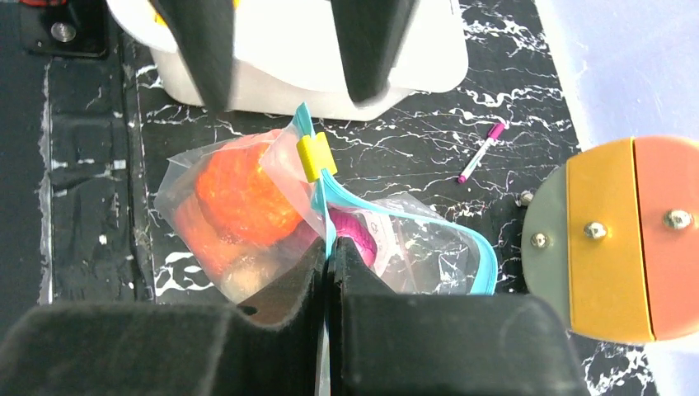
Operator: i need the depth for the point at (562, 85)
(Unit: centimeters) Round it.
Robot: 67 centimeters
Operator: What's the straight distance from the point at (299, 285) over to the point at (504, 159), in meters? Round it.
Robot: 0.54 meters
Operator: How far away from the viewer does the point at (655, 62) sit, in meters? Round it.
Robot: 0.55 meters
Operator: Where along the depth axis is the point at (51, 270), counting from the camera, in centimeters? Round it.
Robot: 31 centimeters
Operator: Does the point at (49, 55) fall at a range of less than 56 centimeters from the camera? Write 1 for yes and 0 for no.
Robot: 1
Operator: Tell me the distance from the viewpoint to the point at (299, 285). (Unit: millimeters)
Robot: 92 millimeters
